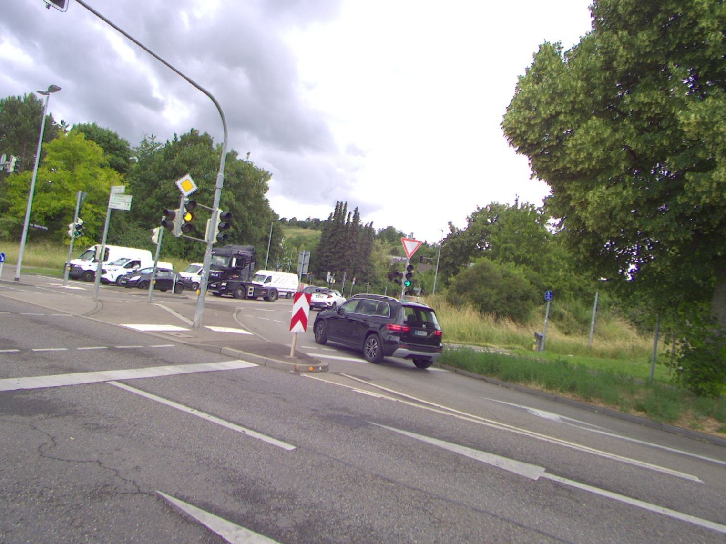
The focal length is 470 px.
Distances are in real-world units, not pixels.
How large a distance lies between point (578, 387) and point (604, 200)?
13.7 ft

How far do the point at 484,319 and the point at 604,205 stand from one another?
17.2 metres

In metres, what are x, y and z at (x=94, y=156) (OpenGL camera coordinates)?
(-27.77, 11.48, -47.12)

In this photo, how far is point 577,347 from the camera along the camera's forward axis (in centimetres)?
2489

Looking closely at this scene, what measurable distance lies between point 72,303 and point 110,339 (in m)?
6.52

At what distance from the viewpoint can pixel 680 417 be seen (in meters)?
9.45

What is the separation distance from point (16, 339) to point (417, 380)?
7522 mm

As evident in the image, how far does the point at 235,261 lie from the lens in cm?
3200

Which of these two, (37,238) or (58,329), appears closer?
(58,329)

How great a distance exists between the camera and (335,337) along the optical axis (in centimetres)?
1334

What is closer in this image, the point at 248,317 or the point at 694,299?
the point at 694,299

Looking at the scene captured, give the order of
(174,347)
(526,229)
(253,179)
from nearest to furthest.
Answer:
(174,347)
(526,229)
(253,179)

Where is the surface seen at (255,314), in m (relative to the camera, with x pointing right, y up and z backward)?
(-4.97, -1.86, -21.30)

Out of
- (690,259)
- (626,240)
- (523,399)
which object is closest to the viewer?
(523,399)

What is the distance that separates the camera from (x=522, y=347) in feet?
76.2

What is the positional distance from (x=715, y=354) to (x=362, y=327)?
781cm

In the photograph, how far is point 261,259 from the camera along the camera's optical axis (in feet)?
205

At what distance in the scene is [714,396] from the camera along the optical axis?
34.1 ft

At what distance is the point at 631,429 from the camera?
337 inches

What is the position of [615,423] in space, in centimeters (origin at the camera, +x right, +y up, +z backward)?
(473, -275, -914)

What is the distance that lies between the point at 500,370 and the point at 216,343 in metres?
7.35

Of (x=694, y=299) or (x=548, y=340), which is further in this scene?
(x=548, y=340)

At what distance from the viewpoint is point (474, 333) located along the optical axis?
23356mm
